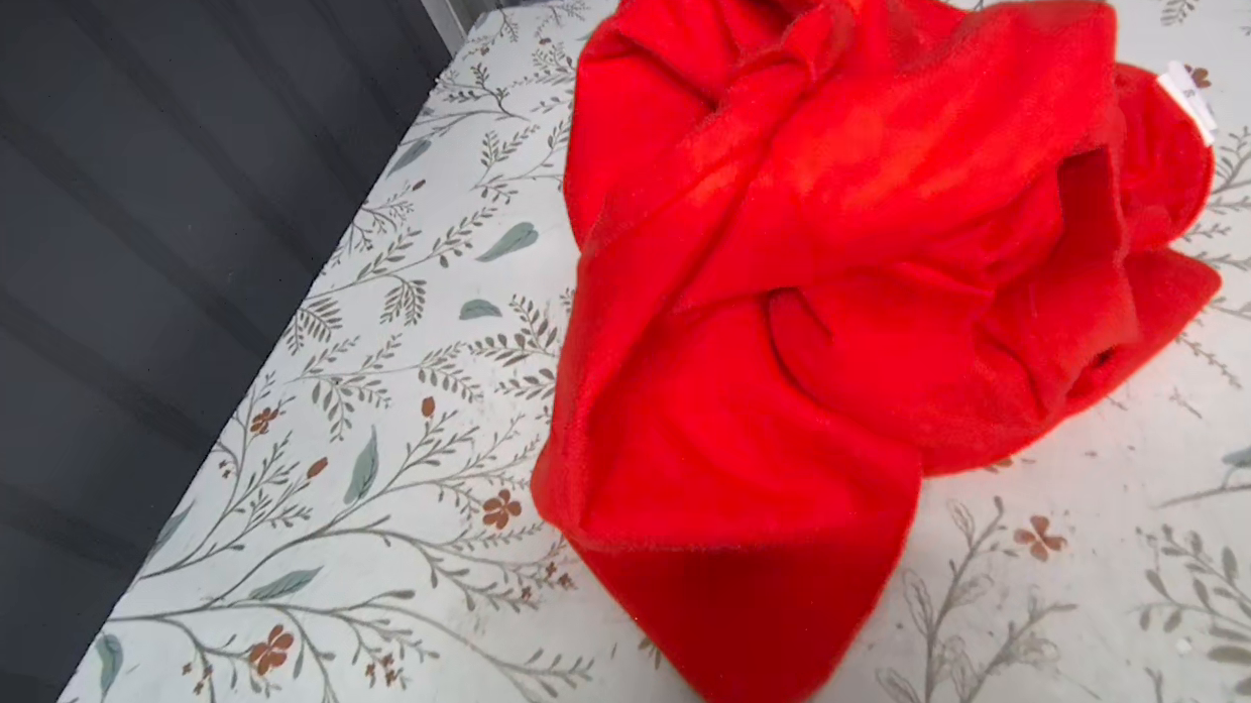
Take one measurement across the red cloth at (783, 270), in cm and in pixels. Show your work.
Physical span ≈ 18.0 cm
Edge pixels: (540, 511), (1059, 0)
Span in pixels = √((1059 - 540)² + (511 - 0)²) = 728 px
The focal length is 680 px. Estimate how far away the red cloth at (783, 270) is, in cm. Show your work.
Distance from the camera = focal length · physical span / span in pixels = 680 · 18.0 / 728 = 16.8 cm
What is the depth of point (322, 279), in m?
0.347
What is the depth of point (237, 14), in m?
0.350
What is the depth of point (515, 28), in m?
0.441
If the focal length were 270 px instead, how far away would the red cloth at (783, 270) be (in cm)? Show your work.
Distance from the camera = focal length · physical span / span in pixels = 270 · 18.0 / 728 = 6.7 cm
